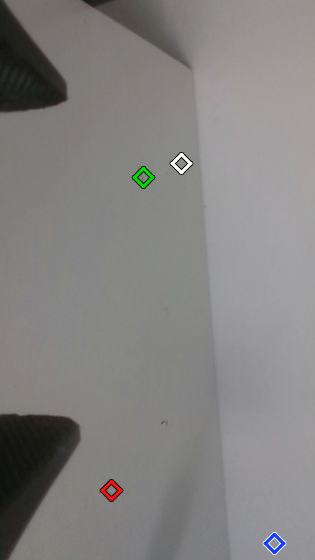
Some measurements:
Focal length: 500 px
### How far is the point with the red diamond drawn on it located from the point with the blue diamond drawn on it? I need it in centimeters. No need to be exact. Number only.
31

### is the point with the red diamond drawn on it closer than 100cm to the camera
Yes

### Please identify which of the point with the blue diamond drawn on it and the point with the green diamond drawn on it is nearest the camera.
point with the green diamond drawn on it

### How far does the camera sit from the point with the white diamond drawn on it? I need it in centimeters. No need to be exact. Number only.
60

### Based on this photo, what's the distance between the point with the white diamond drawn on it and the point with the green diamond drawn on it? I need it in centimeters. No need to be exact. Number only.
10

